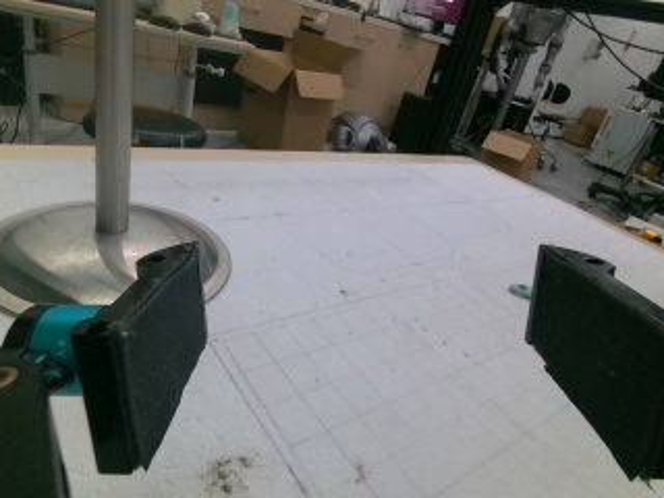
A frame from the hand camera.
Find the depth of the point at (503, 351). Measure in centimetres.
29.7 cm
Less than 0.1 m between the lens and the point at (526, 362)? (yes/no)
No
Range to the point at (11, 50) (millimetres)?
2042 mm
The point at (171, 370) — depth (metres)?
0.081 m
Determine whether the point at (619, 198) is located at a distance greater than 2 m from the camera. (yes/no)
Yes
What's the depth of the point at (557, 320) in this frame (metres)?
0.091 m
